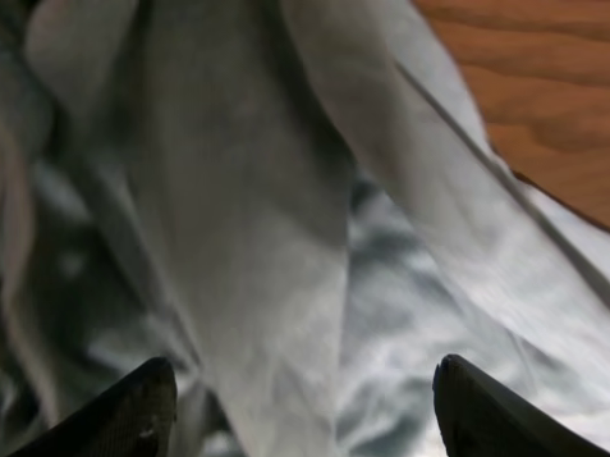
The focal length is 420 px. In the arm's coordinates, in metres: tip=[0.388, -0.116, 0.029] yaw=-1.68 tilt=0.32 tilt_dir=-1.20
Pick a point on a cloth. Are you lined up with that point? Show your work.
Cloth: pixel (270, 224)
Where the gripper would land: (275, 317)
Gap right in the image: about -0.001 m
Gap up in the image: about 0.027 m
Image right, in the arm's axes = (cos(yaw), sin(yaw)) = (cos(-1.68), sin(-1.68)) = (-0.109, -0.994)
Image up, in the arm's axes = (-sin(yaw), cos(yaw)) = (0.994, -0.109)
Move = gap right * image right + gap up * image up = -0.001 * (-0.109, -0.994) + 0.027 * (0.994, -0.109) = (0.027, -0.002) m
Goal = tip + move = (0.388, -0.116) + (0.027, -0.002) = (0.415, -0.118) m
Length of the move = sqrt(0.027^2 + (-0.002)^2) = 0.027 m
Lined up (within 0.02 m)? 0.027 >= 0.02, so no
